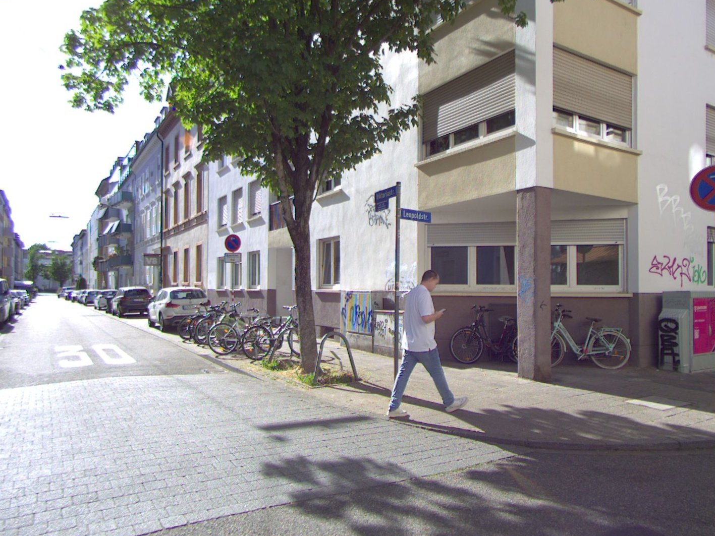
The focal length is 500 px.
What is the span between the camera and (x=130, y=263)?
4383 centimetres

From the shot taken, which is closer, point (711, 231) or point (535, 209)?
point (535, 209)

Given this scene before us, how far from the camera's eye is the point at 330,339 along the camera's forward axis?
1324 centimetres

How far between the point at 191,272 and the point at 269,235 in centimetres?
1067

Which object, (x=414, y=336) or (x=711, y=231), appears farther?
(x=711, y=231)

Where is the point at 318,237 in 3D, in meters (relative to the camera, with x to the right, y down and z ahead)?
(-1.17, -0.86, 14.56)

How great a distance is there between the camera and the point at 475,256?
10770 millimetres

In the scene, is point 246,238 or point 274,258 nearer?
point 274,258

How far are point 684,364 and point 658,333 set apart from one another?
713mm

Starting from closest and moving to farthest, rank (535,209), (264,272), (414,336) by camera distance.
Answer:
(414,336) → (535,209) → (264,272)

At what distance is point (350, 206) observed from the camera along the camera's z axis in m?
12.9

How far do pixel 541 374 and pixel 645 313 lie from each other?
3257 mm

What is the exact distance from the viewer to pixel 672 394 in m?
7.11

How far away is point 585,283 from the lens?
10285 millimetres

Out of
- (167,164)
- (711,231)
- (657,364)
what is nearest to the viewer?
(657,364)

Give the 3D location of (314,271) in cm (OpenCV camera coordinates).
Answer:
(-129, 8, 1460)

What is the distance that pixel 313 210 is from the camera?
1455 centimetres

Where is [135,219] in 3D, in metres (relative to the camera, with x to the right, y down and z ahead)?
(-19.31, -4.03, 42.35)

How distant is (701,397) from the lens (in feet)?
23.0

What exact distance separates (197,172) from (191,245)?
12.4 feet

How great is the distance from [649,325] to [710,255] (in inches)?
135

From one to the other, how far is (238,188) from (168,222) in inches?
493

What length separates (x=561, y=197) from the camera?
9670mm
